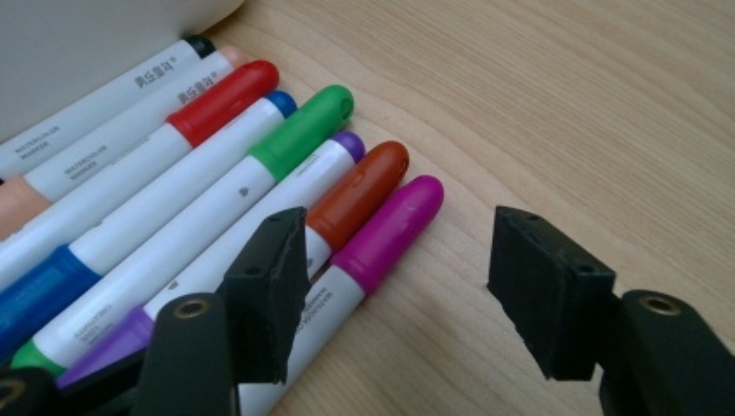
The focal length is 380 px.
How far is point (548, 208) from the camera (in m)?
0.146
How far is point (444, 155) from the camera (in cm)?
15.4
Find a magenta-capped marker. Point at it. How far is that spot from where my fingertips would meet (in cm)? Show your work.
Where the fingertips would meet: pixel (396, 230), depth ≈ 11.2 cm
Magenta-capped marker: pixel (377, 247), depth ≈ 11.9 cm
Forward = object depth - fingertip depth = 11.9 - 11.2 = 0.7 cm
Right of the fingertips ≈ -0.6 cm
Down from the fingertips ≈ 0.6 cm
Distance = √(forward² + right² + down²) = √(0.7² + (-0.6)² + 0.6²) = 1.1 cm
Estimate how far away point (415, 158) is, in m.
0.153
